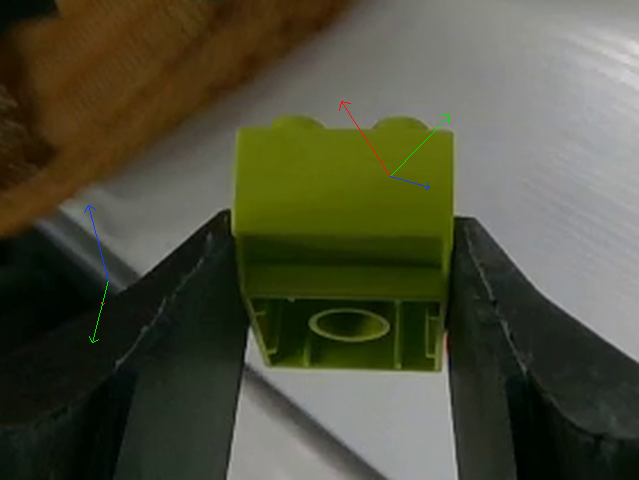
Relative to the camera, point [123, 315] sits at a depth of 0.101m.
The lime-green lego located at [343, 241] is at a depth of 0.127m.
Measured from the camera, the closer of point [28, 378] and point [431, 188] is point [28, 378].
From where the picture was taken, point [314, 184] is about 0.126m away.
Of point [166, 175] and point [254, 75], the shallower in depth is point [254, 75].
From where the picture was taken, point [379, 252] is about 0.128m away.
